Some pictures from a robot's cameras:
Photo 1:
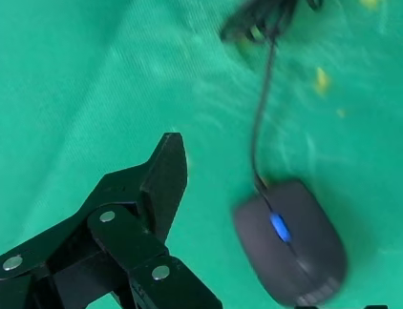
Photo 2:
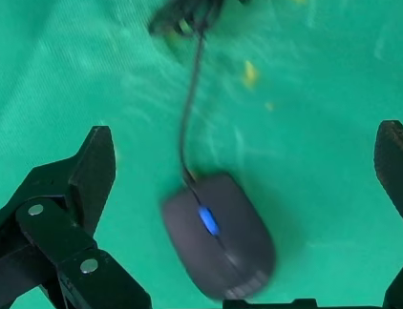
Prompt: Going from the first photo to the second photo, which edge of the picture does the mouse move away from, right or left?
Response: right

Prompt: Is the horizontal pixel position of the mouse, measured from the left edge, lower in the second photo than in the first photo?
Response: yes

